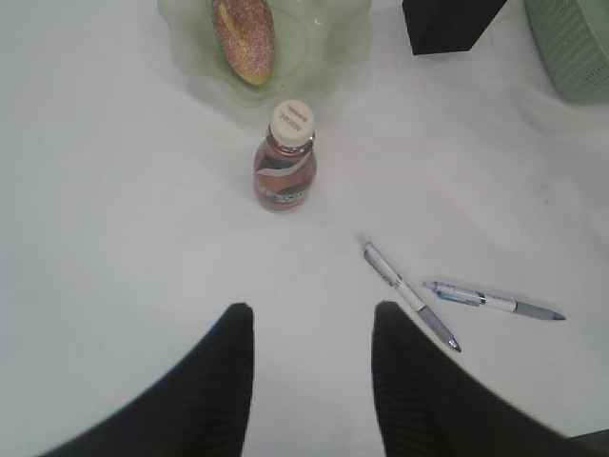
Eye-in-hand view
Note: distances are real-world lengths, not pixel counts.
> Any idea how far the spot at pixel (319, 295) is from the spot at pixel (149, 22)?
14 inches.
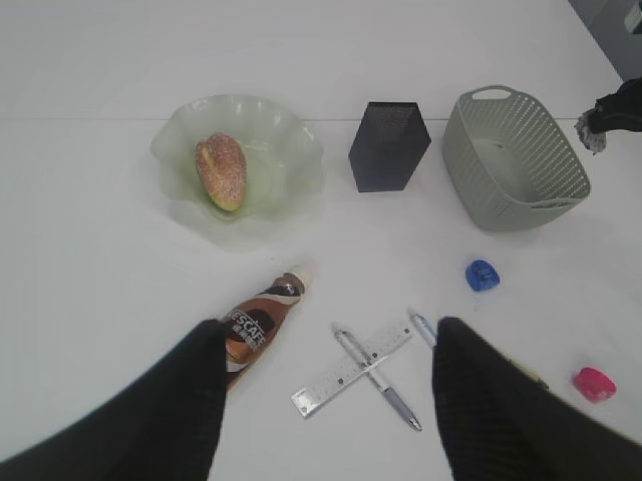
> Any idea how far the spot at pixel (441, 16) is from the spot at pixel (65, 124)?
28 inches.
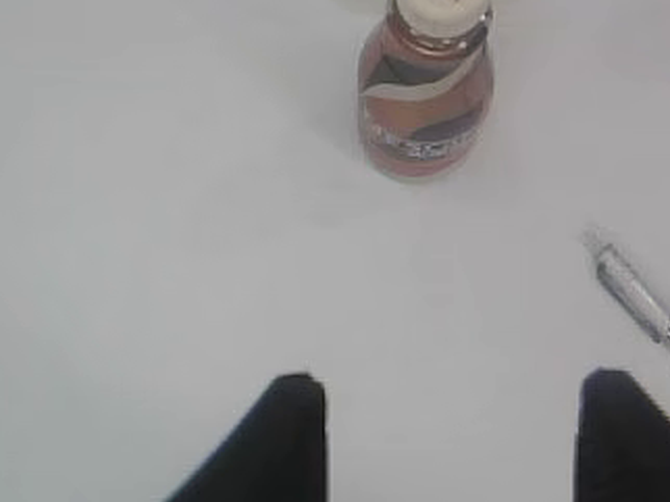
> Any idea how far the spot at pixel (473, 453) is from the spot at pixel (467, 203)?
4 inches.
